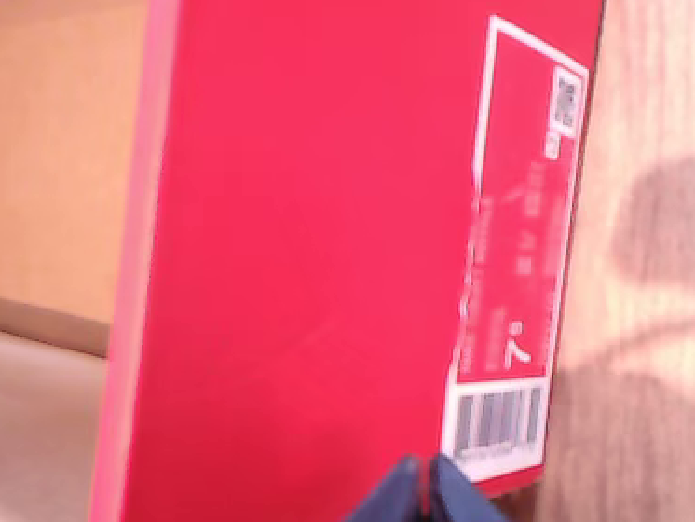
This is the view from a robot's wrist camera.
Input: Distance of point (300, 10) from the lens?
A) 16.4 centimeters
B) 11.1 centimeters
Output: B) 11.1 centimeters
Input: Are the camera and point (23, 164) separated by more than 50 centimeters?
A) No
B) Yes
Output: A) No
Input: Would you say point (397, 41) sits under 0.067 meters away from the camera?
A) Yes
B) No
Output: B) No
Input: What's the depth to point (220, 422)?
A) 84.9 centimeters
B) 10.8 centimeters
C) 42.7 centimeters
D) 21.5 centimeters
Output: B) 10.8 centimeters
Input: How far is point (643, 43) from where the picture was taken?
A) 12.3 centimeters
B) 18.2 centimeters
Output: B) 18.2 centimeters
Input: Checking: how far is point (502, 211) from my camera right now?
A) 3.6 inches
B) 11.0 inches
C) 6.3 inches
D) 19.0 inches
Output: C) 6.3 inches
